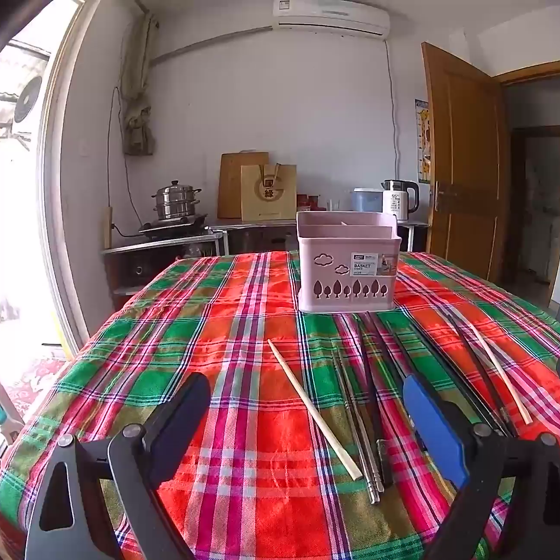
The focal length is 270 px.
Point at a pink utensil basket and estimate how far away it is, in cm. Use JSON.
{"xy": [348, 251], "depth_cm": 35.6}
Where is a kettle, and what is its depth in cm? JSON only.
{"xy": [396, 191], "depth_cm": 128.1}
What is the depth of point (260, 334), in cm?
32.9
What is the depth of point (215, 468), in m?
0.152
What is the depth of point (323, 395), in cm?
23.0
